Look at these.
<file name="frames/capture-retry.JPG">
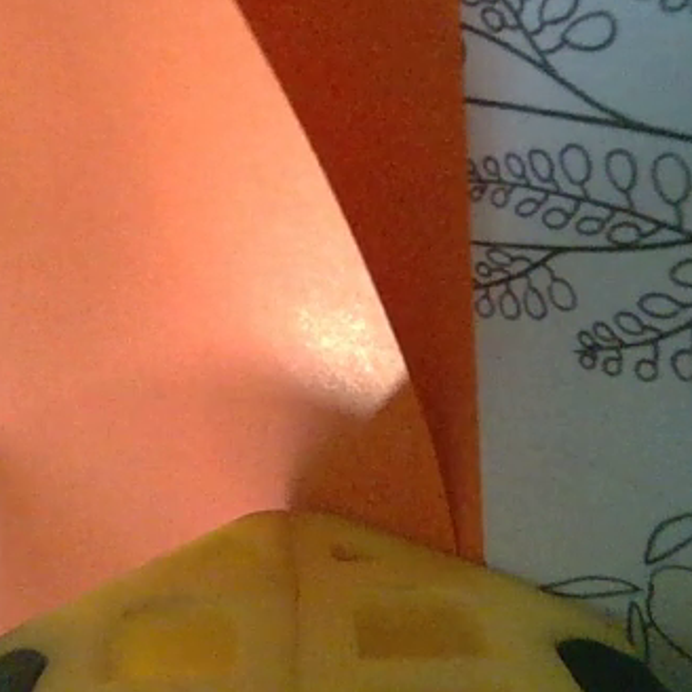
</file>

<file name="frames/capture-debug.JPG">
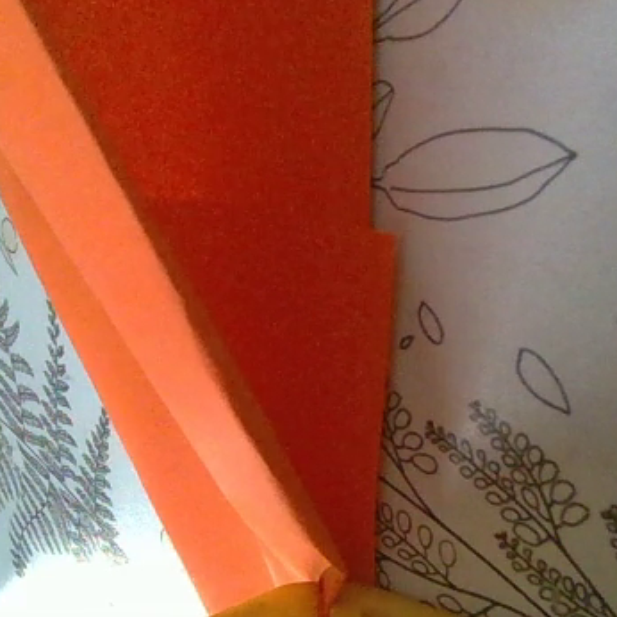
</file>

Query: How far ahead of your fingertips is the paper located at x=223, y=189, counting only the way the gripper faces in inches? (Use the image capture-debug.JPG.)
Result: 0.3in
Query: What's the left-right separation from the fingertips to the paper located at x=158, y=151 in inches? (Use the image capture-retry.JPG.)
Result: left: 0.6in
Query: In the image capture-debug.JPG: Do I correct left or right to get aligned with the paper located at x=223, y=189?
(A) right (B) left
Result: (B)
